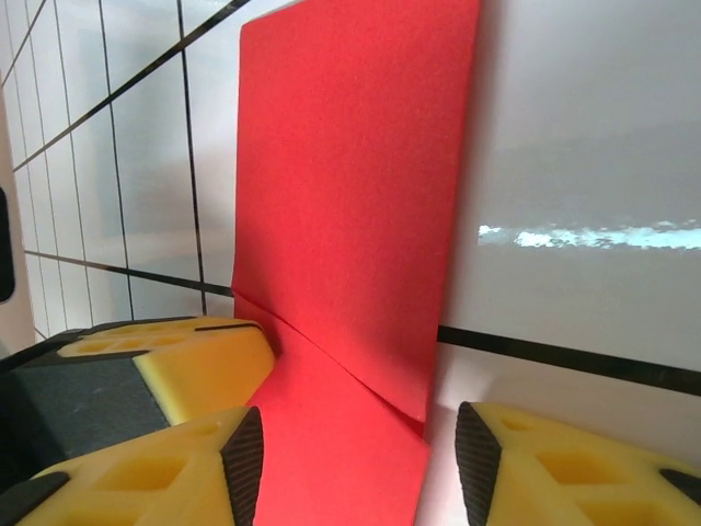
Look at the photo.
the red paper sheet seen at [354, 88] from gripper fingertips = 8.1 centimetres.
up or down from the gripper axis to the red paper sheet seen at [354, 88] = Up.
